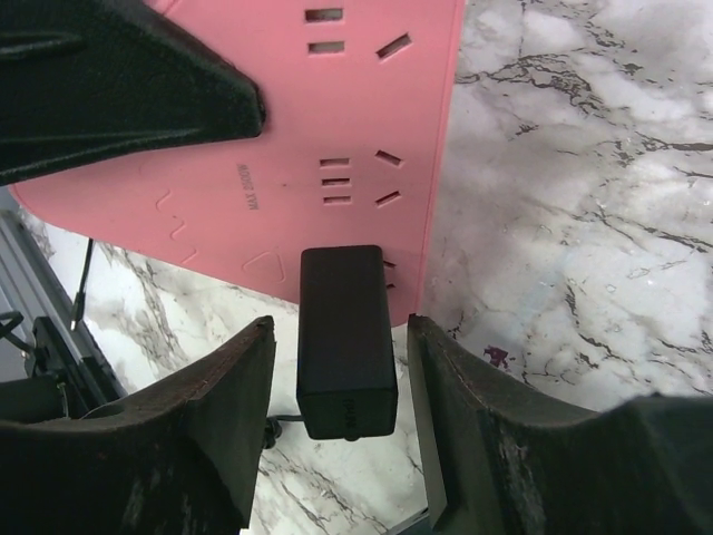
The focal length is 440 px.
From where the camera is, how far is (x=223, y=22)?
8.6cm

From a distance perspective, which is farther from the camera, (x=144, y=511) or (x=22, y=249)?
(x=22, y=249)

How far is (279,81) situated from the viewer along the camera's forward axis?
95 millimetres

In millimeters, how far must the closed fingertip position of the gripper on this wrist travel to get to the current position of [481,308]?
57

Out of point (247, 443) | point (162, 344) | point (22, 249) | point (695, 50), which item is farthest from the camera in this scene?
point (22, 249)

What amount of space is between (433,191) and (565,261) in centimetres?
6.4

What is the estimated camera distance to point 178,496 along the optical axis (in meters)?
0.068

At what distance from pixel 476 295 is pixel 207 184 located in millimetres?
108

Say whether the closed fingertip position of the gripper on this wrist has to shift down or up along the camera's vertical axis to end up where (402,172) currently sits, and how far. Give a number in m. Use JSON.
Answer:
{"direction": "up", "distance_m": 0.045}

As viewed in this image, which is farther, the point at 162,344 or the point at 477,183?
the point at 162,344

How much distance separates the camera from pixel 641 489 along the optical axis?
0.031 m

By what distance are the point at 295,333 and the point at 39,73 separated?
0.542 feet

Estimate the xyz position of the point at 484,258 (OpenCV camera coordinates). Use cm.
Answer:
(4.8, -0.5, 16.9)

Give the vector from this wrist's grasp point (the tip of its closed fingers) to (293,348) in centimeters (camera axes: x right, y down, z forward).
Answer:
(-2.9, 2.1, 8.1)

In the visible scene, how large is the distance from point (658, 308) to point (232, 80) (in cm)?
13.9

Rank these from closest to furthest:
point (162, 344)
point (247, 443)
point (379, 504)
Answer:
point (247, 443), point (379, 504), point (162, 344)

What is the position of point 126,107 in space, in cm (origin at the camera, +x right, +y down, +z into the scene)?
(-4.9, -3.4, 9.1)

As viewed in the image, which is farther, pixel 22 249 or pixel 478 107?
pixel 22 249

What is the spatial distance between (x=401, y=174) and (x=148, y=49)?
0.063m

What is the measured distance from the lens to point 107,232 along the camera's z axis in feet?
0.405

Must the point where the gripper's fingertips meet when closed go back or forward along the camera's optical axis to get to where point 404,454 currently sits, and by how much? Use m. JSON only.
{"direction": "forward", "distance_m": 0.041}

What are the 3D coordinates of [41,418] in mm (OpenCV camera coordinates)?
(-268, 124, 363)

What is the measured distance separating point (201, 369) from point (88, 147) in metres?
0.055

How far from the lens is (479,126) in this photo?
0.170m

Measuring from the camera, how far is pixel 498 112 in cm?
16.6

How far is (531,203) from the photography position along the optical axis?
0.521 feet

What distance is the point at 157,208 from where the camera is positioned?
118 mm
